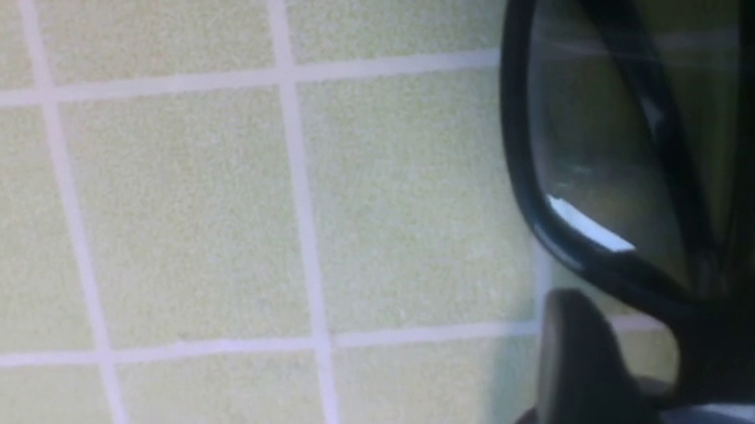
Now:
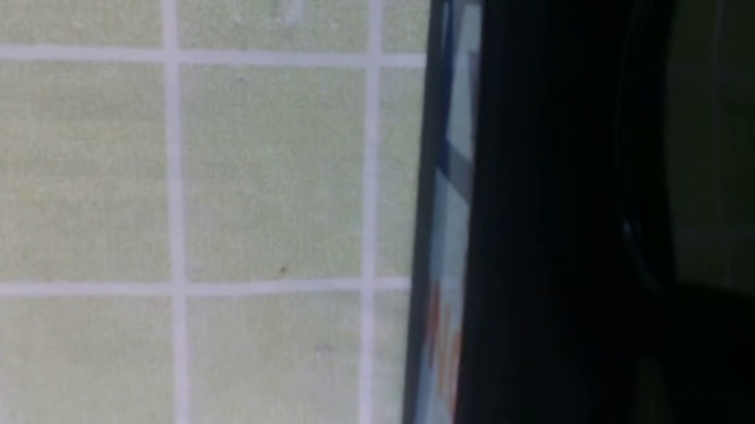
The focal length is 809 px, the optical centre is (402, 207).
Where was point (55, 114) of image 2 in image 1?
out of view
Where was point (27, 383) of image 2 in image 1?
out of view
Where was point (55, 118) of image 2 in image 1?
out of view
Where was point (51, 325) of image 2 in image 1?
out of view
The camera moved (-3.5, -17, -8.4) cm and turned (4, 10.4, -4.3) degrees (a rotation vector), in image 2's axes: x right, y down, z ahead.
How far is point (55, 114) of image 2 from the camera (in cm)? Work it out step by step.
Same point in image 1: out of view, so can't triangulate
Depth by eye ≈ 15.8 cm
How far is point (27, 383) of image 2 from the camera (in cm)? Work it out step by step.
Same point in image 1: out of view, so can't triangulate
Depth by eye ≈ 17.0 cm
